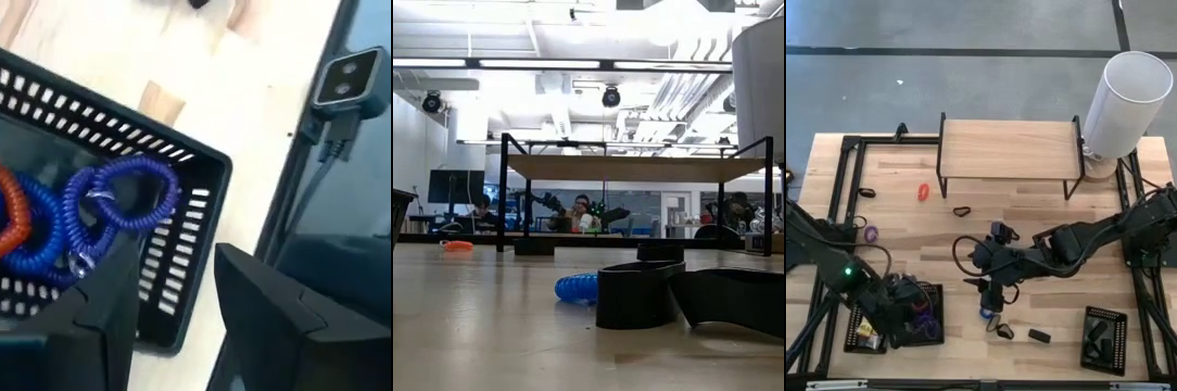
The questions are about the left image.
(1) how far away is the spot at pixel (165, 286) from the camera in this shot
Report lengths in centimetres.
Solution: 20.7 centimetres.
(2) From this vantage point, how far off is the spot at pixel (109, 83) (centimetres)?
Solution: The spot at pixel (109, 83) sits about 22.2 centimetres away.
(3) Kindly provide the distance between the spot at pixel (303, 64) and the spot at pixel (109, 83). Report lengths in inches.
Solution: Looks like 7.0 inches.
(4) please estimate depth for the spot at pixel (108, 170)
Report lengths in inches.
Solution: Roughly 7.9 inches.
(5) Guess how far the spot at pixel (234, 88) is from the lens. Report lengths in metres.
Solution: Roughly 0.275 metres from the viewpoint.
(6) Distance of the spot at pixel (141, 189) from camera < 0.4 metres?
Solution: Yes
